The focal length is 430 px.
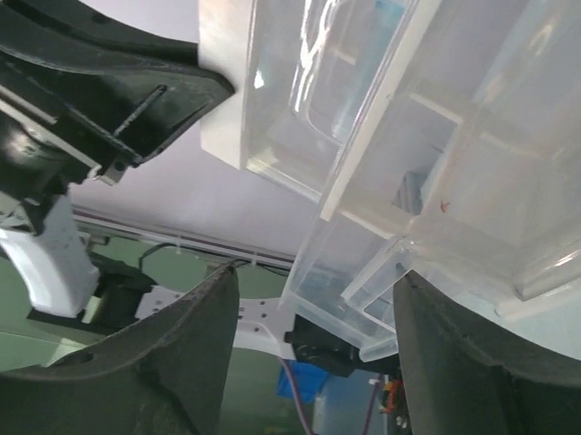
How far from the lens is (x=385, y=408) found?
53.8 cm

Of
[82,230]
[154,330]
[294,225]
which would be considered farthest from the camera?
[82,230]

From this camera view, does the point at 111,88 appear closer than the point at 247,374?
Yes

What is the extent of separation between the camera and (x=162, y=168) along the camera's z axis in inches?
30.93

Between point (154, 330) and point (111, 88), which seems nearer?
point (154, 330)

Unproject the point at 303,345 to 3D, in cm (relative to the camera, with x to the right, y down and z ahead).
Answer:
(1.5, 14.5, 48.7)

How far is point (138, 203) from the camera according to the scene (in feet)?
2.83

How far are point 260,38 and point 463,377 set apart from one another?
172 millimetres

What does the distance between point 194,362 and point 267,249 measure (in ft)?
2.68

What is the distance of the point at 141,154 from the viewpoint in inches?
10.12

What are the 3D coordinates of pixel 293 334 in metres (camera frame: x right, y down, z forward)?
(0.004, 0.134, 0.494)

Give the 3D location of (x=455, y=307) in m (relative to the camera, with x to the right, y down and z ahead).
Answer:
(0.039, 0.021, 0.100)

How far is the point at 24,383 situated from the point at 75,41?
0.737 ft

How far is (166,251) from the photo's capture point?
0.91 m

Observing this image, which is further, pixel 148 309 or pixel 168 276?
pixel 168 276

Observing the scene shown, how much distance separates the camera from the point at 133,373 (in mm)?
64

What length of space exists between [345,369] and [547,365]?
0.46m

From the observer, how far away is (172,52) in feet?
0.73

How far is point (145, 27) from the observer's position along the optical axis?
1.974 feet

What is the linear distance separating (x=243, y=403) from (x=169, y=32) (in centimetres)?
178.9

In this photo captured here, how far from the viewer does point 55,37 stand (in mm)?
223

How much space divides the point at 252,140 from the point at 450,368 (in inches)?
7.80

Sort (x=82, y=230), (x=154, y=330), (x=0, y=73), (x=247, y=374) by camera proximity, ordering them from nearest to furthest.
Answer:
(x=154, y=330) → (x=0, y=73) → (x=82, y=230) → (x=247, y=374)
